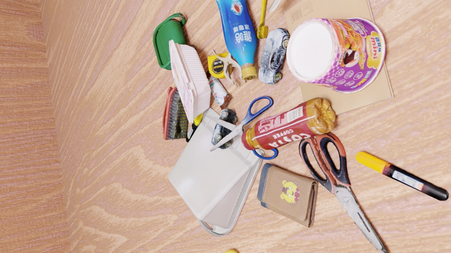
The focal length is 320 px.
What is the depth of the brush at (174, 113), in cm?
88.3
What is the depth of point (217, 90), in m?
0.740
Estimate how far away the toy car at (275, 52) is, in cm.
60.2
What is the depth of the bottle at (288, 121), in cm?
55.6
